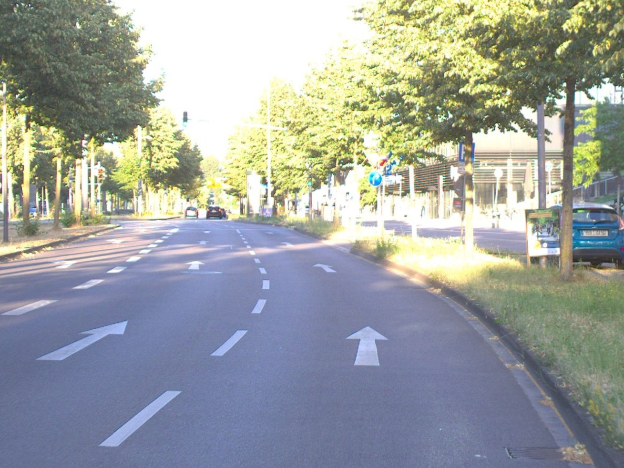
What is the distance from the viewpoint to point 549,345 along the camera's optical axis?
1583cm

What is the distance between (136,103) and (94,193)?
1202cm

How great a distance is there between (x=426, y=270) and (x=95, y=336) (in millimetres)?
16330

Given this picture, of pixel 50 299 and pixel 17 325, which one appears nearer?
pixel 17 325

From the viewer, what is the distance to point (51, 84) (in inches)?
1801

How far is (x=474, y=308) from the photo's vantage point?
24271 millimetres

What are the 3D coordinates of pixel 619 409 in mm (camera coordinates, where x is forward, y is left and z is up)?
(11010, -2076, -1176)

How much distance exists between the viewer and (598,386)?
39.8 feet

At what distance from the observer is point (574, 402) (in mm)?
12077

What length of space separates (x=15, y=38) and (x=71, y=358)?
19872 millimetres

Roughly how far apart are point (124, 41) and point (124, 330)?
36.3 meters

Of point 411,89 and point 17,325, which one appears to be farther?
point 411,89

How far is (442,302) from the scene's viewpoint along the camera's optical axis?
83.7 ft

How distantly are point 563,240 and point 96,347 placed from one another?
15487 millimetres

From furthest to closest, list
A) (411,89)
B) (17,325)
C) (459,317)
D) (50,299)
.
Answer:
(411,89), (50,299), (459,317), (17,325)

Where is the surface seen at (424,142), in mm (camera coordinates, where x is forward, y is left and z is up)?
(45665, -3137, 2551)

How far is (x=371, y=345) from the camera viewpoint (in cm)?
1765

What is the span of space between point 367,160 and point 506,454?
6499 centimetres

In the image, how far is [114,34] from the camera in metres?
53.3

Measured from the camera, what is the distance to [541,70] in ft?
80.3

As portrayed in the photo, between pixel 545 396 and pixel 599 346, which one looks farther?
pixel 599 346

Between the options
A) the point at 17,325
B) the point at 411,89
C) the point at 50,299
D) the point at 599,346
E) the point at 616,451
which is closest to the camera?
the point at 616,451

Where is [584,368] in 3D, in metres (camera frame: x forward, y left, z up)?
(13.24, -2.21, -1.08)
